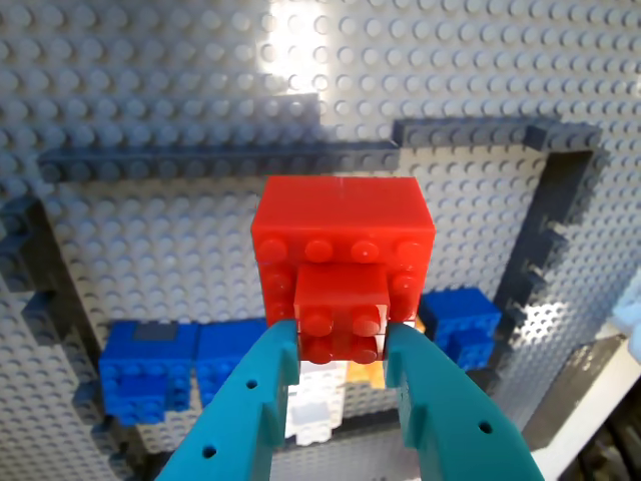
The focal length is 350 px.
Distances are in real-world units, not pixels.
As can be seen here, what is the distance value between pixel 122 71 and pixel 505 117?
12.1 cm

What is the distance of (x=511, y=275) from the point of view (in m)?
0.164

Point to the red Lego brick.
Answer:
(346, 251)

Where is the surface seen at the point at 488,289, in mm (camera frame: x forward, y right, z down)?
(173, 82, 25)

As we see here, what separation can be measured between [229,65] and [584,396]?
342 millimetres

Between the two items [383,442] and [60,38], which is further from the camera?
[383,442]

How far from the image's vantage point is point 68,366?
0.143m

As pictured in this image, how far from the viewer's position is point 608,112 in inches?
5.10

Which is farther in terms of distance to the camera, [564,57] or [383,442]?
[383,442]

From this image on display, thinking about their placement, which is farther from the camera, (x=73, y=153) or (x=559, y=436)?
(x=559, y=436)

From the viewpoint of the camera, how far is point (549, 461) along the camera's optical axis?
1.163ft

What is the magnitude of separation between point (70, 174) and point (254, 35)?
63mm

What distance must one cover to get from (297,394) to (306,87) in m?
0.115

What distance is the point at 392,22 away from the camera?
0.100 meters

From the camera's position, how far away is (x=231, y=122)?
4.12 inches

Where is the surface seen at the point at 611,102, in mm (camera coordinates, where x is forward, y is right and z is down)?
(128, 106, -50)

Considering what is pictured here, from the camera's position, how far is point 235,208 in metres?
0.120

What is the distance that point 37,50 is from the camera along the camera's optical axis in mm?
86
